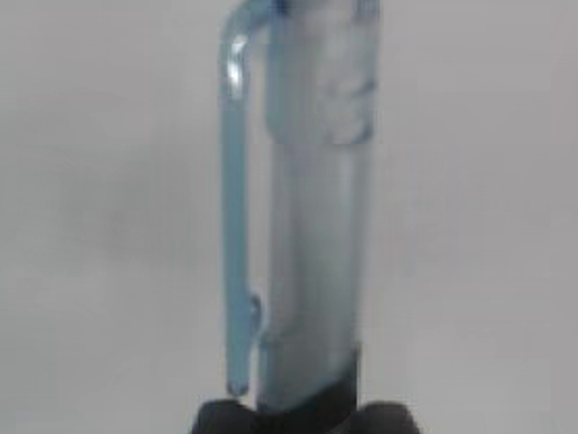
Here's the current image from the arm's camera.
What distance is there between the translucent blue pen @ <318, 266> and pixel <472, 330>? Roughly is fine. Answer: About 0.13 metres
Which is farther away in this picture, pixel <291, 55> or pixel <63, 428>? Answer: Pixel <63, 428>
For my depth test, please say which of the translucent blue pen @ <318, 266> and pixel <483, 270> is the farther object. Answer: Pixel <483, 270>
